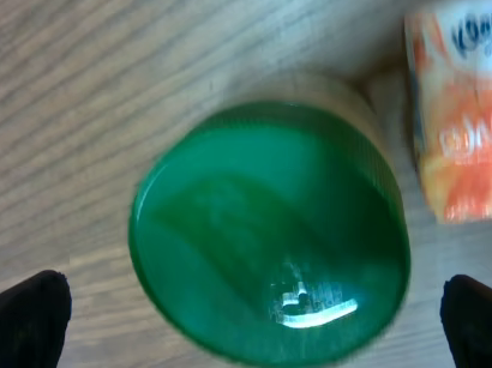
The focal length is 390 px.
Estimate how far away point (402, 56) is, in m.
0.146
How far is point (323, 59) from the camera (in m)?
0.152
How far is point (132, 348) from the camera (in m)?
0.226
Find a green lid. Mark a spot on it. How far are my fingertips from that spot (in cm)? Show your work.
Where the fingertips would meet: at (257, 293), depth ≈ 9.5 cm
Green lid: at (268, 237), depth ≈ 8.6 cm
Forward = object depth − fingertip depth = 8.6 − 9.5 = -0.9 cm
Right of the fingertips ≈ 0.2 cm
Down from the fingertips ≈ -1.5 cm
Distance = √(forward² + right² + down²) = √((-0.9)² + 0.2² + (-1.5)²) = 1.8 cm
